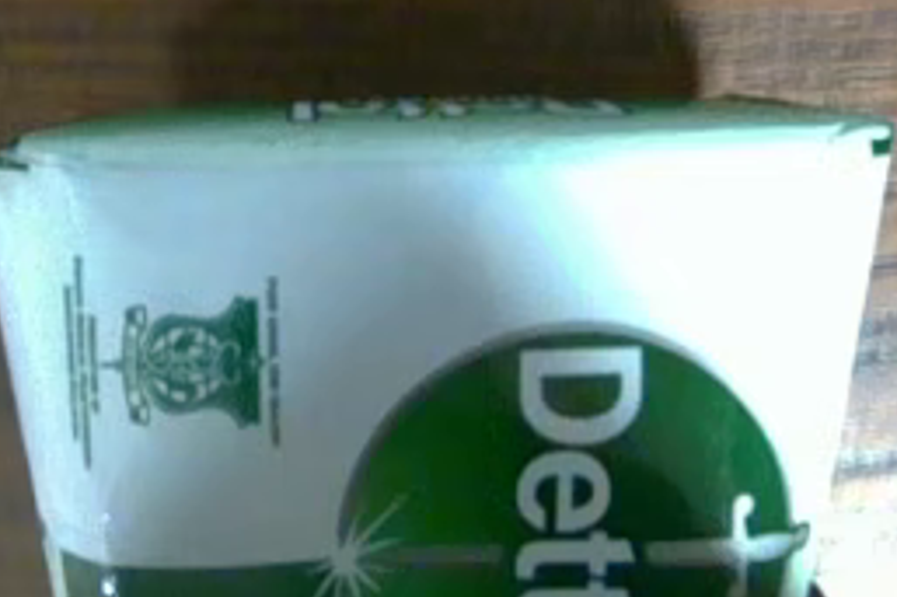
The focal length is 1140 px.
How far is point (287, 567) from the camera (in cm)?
6.9
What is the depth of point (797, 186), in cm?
6.8
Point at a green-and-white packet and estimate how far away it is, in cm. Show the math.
Location: (434, 336)
Endpoints: (36, 487), (828, 487)
Size in pixels = 828 - 36 = 792 px
Physical size: about 4.9 cm
Distance from the camera = focal length * physical size / size in pixels = 1140 * 4.9 / 792 = 7.1 cm
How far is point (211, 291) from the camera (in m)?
0.066
